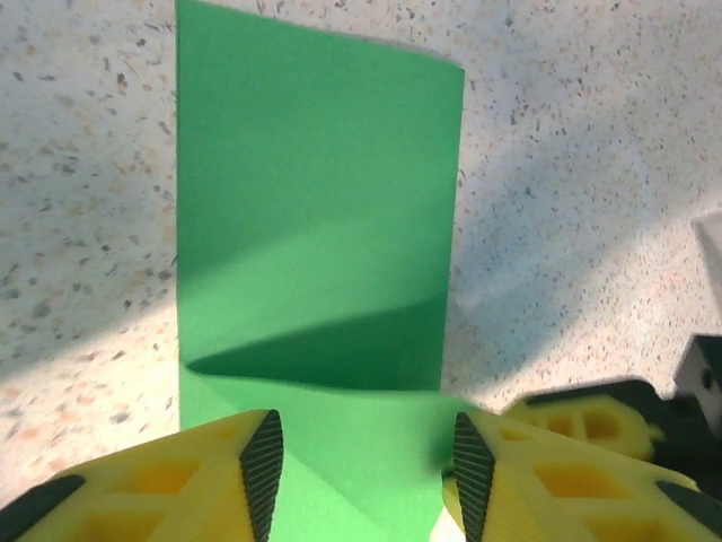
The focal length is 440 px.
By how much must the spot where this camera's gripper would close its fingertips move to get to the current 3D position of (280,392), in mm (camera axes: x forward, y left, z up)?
(49, 27, -5)

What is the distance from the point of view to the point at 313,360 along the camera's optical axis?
14.8 centimetres

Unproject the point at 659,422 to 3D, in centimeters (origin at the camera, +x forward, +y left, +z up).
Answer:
(12.7, -8.7, -4.4)

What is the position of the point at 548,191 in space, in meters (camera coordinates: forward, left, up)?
(0.198, -0.085, 0.036)

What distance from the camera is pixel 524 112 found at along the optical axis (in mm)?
183

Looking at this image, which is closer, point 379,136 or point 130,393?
point 130,393

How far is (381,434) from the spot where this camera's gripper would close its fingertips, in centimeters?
6.2

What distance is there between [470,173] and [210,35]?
0.10 meters

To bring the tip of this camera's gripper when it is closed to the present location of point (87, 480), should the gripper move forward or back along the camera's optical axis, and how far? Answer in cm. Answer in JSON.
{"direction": "back", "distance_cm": 3.0}

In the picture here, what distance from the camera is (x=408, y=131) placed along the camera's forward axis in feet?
0.51

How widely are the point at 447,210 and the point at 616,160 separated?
0.380ft

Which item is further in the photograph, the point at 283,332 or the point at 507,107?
the point at 507,107

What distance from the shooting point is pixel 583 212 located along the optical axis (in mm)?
215

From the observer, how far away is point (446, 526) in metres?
0.20

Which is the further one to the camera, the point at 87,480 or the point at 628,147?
the point at 628,147

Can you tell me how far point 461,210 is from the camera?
17.3 cm

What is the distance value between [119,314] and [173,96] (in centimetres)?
5.9

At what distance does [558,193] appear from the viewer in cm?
20.2

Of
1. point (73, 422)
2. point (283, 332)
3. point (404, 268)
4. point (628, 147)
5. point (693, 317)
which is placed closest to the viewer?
point (73, 422)

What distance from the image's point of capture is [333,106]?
0.455ft

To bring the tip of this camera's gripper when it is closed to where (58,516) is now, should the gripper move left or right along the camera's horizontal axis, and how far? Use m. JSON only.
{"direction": "left", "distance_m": 0.040}

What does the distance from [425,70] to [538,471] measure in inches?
5.29

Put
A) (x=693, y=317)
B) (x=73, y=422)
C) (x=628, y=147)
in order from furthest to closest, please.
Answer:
(x=693, y=317), (x=628, y=147), (x=73, y=422)

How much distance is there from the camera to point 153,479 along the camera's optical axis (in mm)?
71

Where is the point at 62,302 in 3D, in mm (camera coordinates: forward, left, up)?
(109, 75, -8)

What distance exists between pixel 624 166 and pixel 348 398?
7.47 inches

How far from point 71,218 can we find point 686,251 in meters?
0.33
